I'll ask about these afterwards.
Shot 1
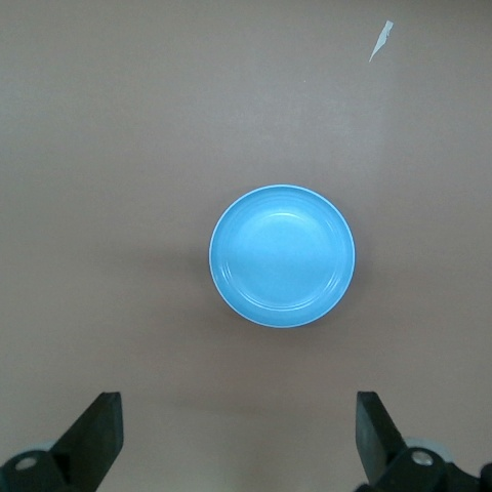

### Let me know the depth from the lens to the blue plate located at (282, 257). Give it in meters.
roughly 0.560m

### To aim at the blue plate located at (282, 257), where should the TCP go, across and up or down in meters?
0.033m right and 0.017m up

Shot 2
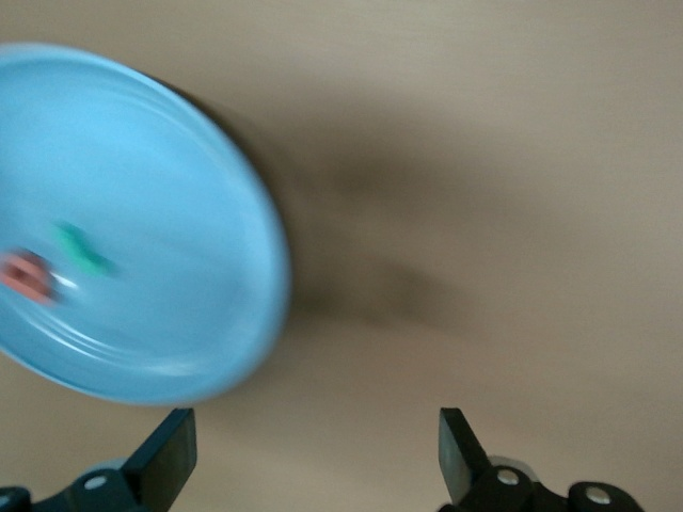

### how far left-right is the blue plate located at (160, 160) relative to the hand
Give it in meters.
0.085m left

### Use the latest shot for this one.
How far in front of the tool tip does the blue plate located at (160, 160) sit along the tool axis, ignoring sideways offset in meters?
roughly 0.059m

